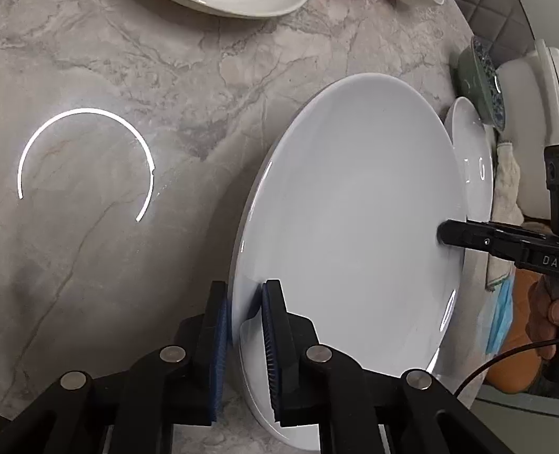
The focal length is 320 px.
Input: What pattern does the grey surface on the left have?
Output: It has a marbled, stone-like pattern with faint veins.
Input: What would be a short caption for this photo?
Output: Robot grippers holding a white plate
Input: Depth estimate for the small white plate at [476, 165], please. I need it in cm. Leave out the unit.
Output: 40.1
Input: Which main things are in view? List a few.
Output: White dishes, black grippers, marbled surface, cable
Input: need distance the small white plate at [476, 165] to the large white plate at [351, 208]
I need it in cm. Leave out the unit.
Output: 34.6
